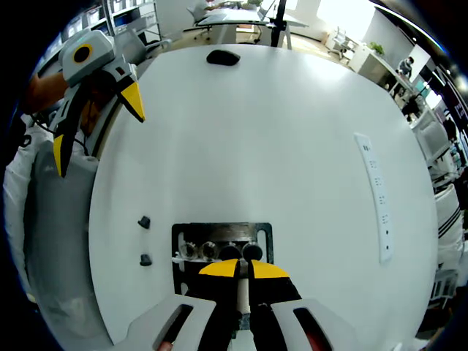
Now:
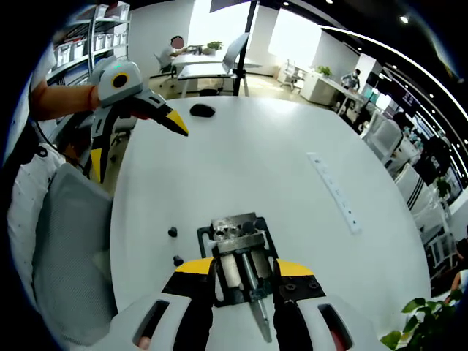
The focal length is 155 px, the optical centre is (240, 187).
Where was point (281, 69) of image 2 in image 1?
[330, 36]
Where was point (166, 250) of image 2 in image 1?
[135, 243]
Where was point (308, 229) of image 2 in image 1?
[331, 250]
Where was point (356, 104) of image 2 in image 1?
[406, 92]
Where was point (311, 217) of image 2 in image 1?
[340, 233]
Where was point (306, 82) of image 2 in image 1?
[356, 54]
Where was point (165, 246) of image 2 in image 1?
[135, 237]
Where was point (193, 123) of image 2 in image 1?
[207, 74]
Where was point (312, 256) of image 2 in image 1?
[321, 288]
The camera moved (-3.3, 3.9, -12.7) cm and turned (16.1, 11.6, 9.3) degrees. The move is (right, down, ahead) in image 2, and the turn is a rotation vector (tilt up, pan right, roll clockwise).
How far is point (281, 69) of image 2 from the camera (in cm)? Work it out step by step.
Same point in image 1: (330, 36)
Lens distortion: too large to triangulate
Depth by eye ≈ 349.8 cm
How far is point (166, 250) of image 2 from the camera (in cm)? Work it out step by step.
Same point in image 1: (135, 243)
Lens distortion: too large to triangulate
Depth by eye ≈ 24.7 cm
